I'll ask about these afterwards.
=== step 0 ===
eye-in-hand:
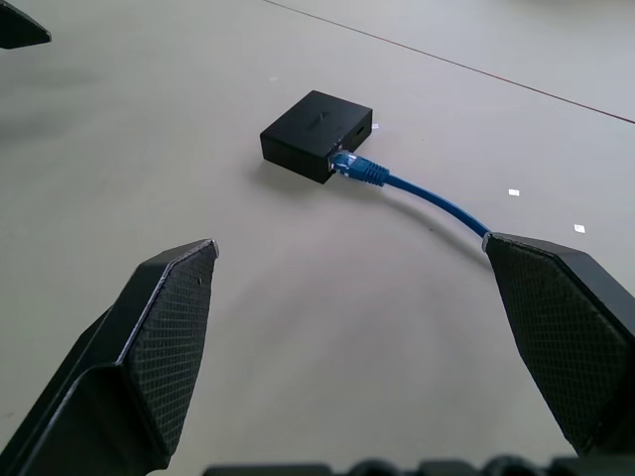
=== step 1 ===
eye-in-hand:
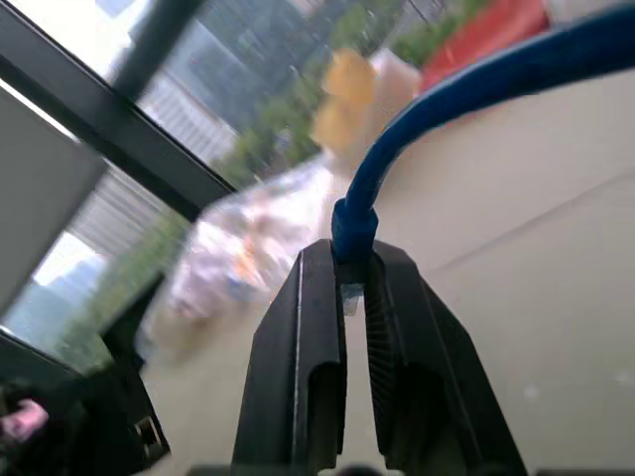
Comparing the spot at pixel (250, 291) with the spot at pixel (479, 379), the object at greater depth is the spot at pixel (250, 291).
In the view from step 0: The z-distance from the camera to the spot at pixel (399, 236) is 19.9 centimeters.
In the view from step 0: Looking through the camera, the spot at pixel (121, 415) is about 6.1 centimeters away.
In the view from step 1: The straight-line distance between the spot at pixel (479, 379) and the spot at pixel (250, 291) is 33.0 centimeters.
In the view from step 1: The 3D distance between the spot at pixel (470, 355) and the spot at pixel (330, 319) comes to 2.4 centimeters.
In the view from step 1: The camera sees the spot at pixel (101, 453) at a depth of 17.2 centimeters.
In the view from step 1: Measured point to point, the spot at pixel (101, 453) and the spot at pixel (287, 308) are 15.9 centimeters apart.
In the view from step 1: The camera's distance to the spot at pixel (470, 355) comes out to 6.5 centimeters.
